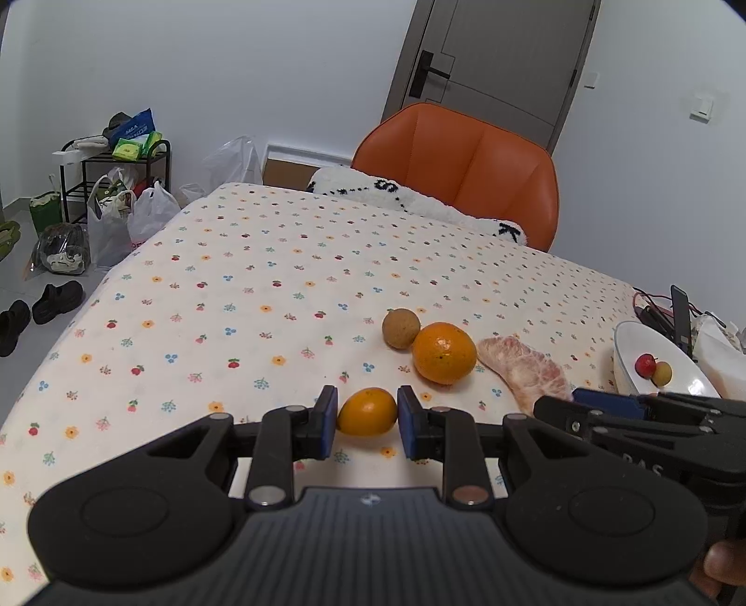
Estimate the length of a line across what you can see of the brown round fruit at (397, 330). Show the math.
Actual size ≈ 2.6 cm
Edges: (389, 345), (410, 310)
Size in the image = √((410 − 389)² + (345 − 310)²) = 41 px
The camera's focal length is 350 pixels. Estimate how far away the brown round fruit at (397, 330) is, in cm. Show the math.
Distance from the camera = focal length × actual size / size in the image = 350 × 2.6 / 41 = 22.2 cm
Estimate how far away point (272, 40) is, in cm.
115.0
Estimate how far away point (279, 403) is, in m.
0.172
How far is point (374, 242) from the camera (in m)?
0.352
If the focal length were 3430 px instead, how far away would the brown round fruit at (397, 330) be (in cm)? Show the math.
Distance from the camera = focal length × actual size / size in the image = 3430 × 2.6 / 41 = 217.5 cm
